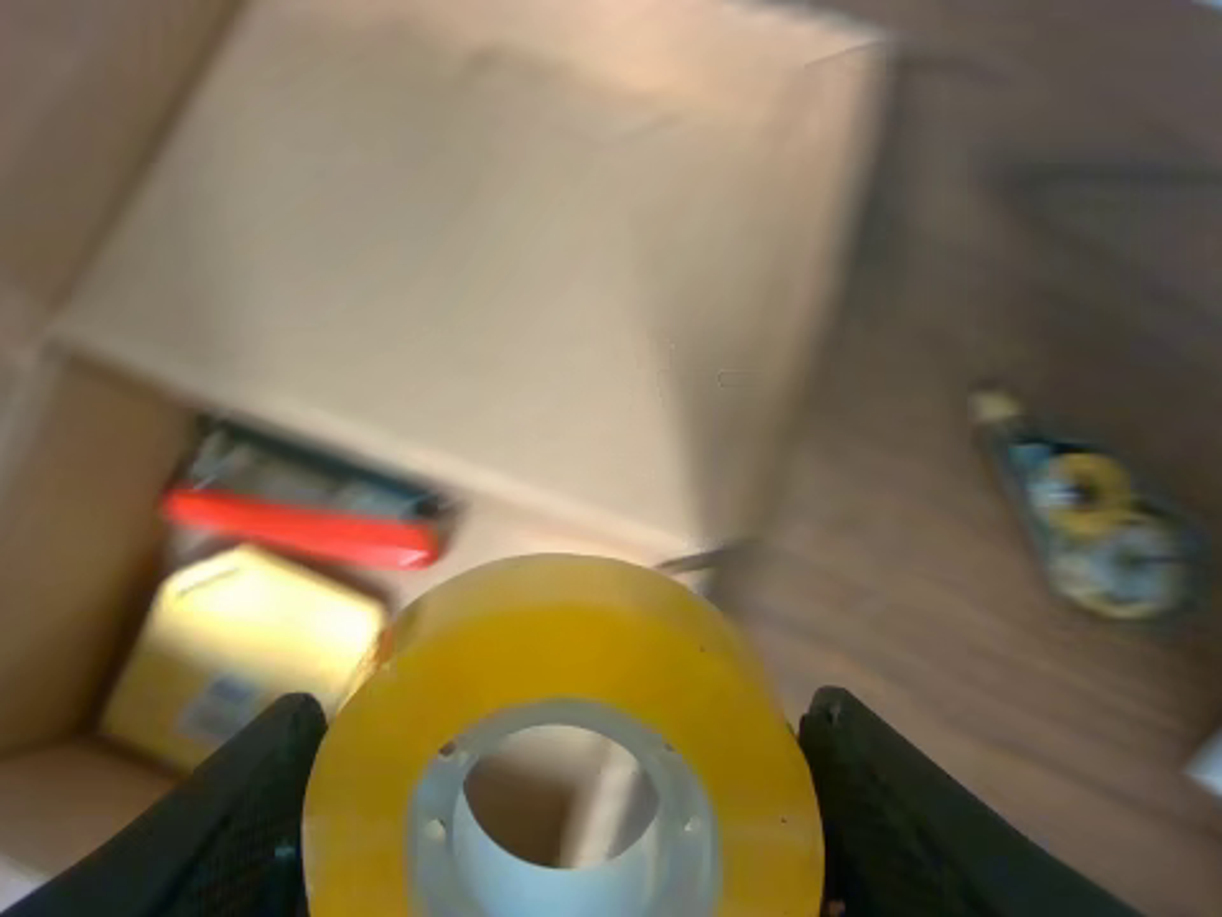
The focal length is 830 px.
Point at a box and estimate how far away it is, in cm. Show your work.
Position in the image: (434, 230)
Edges: (37, 359), (753, 520)
Span in the image = √((753 - 37)² + (520 - 359)²) = 734 px
Real span ≈ 20.0 cm
Distance from the camera = focal length · real span / span in the image = 830 · 20.0 / 734 = 22.6 cm
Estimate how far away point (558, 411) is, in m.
0.221
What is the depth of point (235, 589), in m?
0.303
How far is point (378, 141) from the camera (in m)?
0.245
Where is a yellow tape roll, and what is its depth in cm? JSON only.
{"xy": [556, 632], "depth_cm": 7.9}
